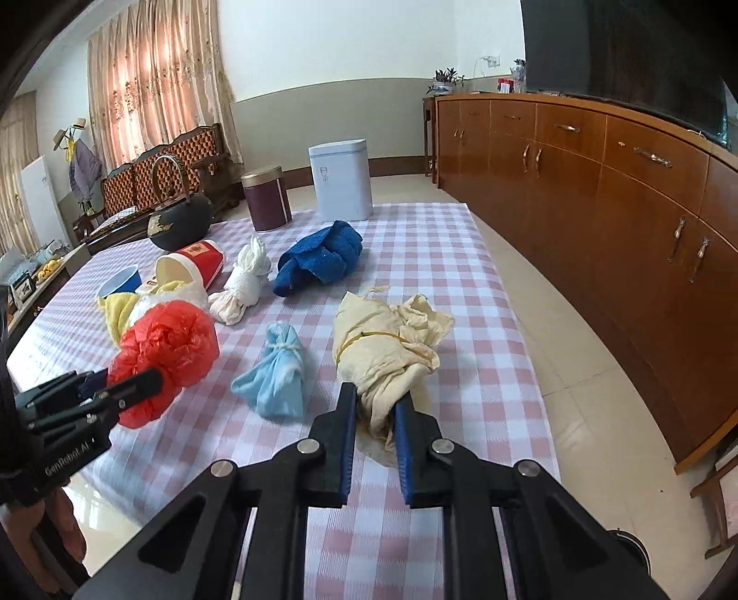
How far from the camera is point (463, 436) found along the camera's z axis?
152 millimetres

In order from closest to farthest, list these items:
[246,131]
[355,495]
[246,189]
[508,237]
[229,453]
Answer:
[355,495] → [229,453] → [246,189] → [508,237] → [246,131]

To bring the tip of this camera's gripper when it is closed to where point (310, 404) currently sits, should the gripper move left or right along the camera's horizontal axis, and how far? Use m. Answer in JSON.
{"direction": "left", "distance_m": 0.043}

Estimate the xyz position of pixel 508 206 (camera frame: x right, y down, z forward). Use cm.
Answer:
(66.0, -54.5, 119.1)

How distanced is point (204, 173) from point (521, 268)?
2161 mm

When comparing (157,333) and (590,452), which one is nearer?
(157,333)

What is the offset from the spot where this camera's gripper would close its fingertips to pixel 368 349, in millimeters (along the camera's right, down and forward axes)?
(-3, -23, -5)

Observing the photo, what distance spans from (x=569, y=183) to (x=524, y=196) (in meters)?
0.307

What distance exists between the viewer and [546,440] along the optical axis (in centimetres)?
14.0

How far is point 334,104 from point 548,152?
1921 mm

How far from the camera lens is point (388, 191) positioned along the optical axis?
6.640ft

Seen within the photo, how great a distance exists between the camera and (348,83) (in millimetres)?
1788

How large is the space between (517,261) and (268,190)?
1117mm

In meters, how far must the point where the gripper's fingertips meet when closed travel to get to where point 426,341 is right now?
0.042

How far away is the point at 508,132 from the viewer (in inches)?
38.83

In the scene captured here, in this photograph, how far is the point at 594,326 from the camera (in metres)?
0.773

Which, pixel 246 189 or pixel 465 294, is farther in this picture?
pixel 246 189

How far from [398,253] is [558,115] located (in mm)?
971

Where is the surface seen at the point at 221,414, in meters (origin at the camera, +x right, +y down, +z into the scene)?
(-0.110, 0.070, 0.176)

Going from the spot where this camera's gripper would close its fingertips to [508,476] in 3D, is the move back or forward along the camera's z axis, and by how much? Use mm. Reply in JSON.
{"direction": "back", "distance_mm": 66}

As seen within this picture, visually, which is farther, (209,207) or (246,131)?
(246,131)

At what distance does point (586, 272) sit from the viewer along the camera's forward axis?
0.775 metres

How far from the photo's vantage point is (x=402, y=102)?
1.943m

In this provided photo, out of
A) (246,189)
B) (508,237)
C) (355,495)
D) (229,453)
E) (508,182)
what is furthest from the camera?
(508,237)

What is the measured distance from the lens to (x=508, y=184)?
1135 millimetres

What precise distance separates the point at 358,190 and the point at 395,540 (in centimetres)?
40.9

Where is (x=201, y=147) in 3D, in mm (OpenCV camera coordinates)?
(-1491, -1492, 1802)
